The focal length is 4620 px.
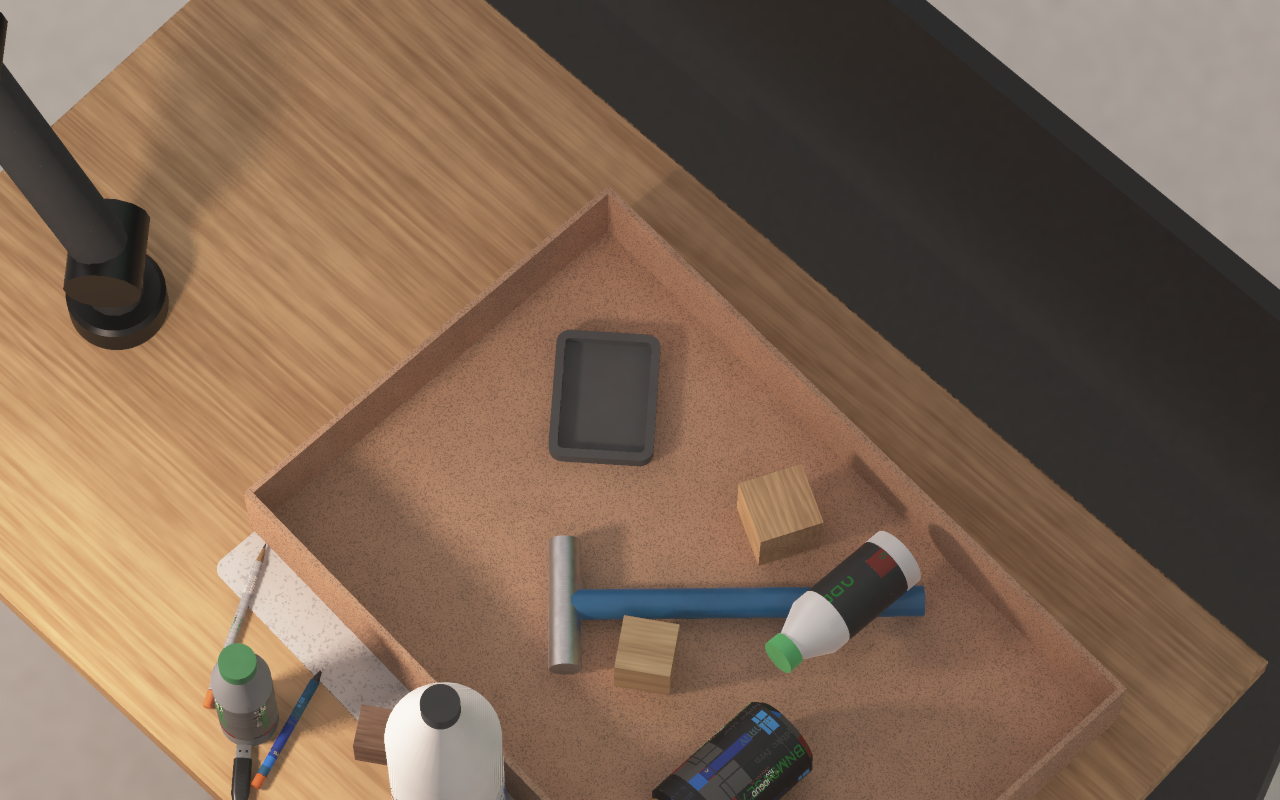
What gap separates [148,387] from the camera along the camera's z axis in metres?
3.825

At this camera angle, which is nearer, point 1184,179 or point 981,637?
point 981,637

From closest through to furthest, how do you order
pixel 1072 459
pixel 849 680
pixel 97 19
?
pixel 849 680 → pixel 1072 459 → pixel 97 19

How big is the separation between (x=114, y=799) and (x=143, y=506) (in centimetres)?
94.1

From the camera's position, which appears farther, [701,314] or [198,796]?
[198,796]

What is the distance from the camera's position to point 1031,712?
3.716 meters

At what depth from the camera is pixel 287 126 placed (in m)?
3.919

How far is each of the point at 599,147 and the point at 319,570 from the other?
47.4 centimetres

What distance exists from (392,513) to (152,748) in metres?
0.985

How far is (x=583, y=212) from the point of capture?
3.806 metres

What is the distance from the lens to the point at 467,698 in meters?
3.442

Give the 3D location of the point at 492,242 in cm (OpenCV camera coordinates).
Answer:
(-12.4, -13.2, 387.9)

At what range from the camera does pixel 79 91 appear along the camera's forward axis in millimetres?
4970

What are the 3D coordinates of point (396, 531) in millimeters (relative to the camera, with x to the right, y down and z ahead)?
(-199, 107, 3772)

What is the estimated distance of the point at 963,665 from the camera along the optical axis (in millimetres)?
3731

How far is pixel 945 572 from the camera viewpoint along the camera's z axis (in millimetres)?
3762

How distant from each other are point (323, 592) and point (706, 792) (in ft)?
1.182
